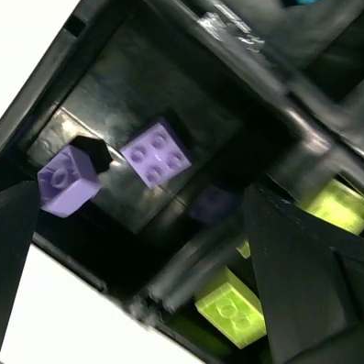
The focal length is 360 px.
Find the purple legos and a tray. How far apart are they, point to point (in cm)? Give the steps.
Purple legos: at (155, 153), depth ~ 21.9 cm
Tray: at (35, 98), depth ~ 15.7 cm
Gap in the image plane ~ 5.9 cm
Depth gap = 21.9 - 15.7 = 6.2 cm
Distance = sqrt(gap in the image plane**2 + depth gap**2) = sqrt(5.9**2 + 6.2**2) = 8.6 cm
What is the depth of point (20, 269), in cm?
13.0
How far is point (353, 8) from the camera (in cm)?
20.5
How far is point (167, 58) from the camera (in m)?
0.222
